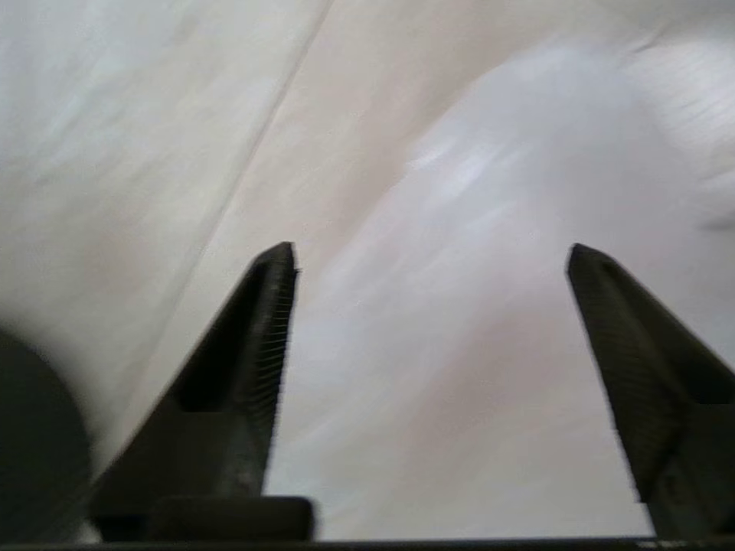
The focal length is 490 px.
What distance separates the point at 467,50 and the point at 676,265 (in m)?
0.22

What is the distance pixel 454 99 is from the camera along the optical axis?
36.4cm

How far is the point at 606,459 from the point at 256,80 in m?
0.37

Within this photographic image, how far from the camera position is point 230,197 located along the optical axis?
14.25 inches

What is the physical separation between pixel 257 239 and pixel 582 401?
0.26 metres

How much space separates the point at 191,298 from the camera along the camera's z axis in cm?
35.7

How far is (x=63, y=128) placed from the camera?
14.30 inches

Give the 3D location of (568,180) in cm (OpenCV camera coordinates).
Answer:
(14.9, -7.1, 35.7)

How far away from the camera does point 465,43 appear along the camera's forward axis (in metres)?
0.36

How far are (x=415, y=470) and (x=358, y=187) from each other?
205 millimetres

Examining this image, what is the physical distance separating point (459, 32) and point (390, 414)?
28.5 cm

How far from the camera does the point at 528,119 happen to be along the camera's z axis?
0.36m

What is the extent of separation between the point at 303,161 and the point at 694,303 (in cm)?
30.6

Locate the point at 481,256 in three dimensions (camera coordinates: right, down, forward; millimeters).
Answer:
(84, -14, 357)

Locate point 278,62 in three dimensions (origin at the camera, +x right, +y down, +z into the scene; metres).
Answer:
(-0.064, -0.155, 0.363)

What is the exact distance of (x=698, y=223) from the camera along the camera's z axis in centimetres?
35.2

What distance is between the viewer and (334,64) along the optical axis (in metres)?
0.36

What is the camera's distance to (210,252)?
35.9cm
